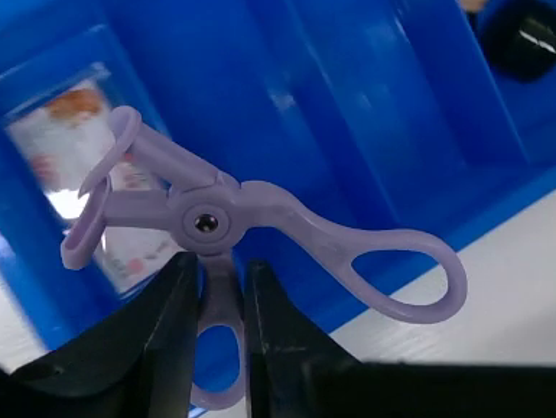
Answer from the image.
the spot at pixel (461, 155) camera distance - 36.7cm.
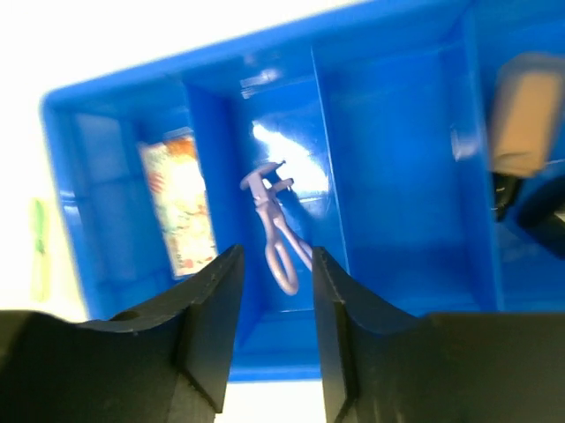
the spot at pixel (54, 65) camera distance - 29.8cm.
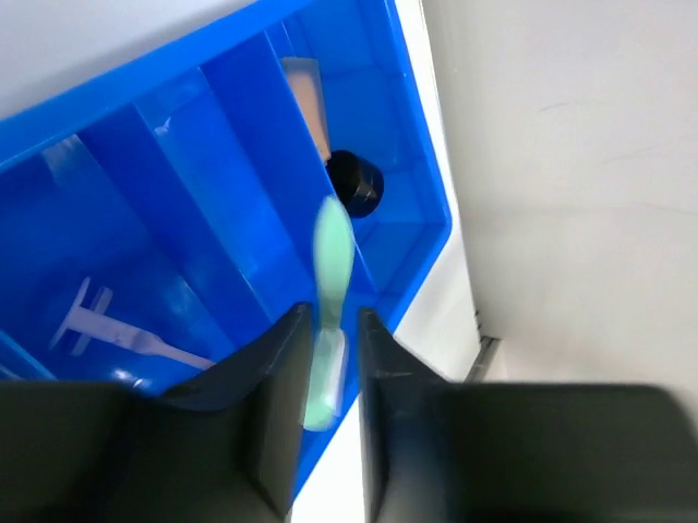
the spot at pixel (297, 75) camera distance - 26.4cm.
